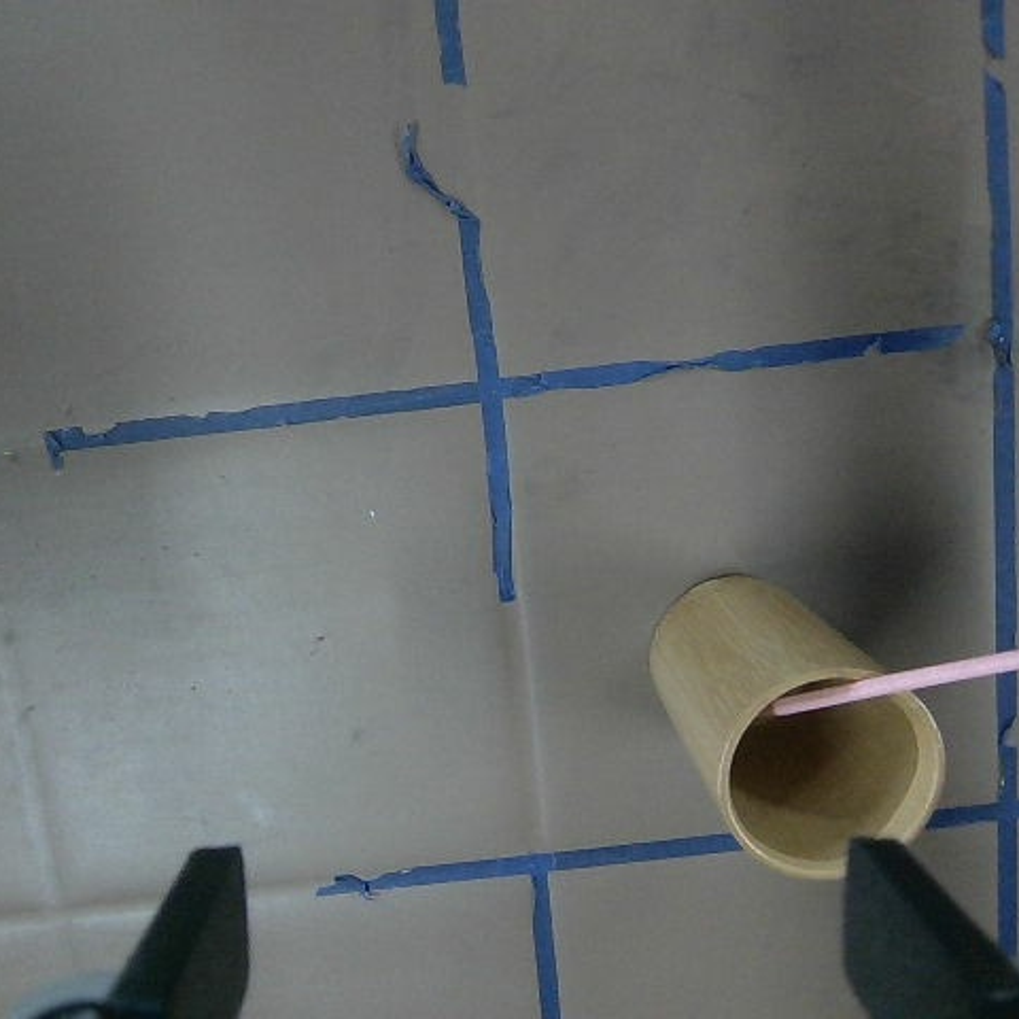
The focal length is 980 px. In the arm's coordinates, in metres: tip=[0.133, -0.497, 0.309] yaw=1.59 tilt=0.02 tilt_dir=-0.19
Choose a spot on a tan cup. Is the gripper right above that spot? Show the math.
Tan cup: at (799, 784)
Where the gripper would land: (497, 557)
Offset right in the picture ~ 0.126 m
Offset up in the picture ~ -0.089 m
Picture right, in the arm's axes = (cos(yaw), sin(yaw)) = (cos(1.59), sin(1.59)) = (-0.019, 1.000)
Picture up, in the arm's axes = (-sin(yaw), cos(yaw)) = (-1.000, -0.019)
Move = offset right * picture right + offset up * picture up = 0.126 * (-0.019, 1.000) + (-0.089) * (-1.000, -0.019) = (0.087, 0.128) m
Goal = tip + move = (0.133, -0.497) + (0.087, 0.128) = (0.220, -0.369) m
Length of the move = sqrt(0.087**2 + 0.128**2) = 0.155 m
Lined up (within 0.02 m)? 0.155 >= 0.02, so no
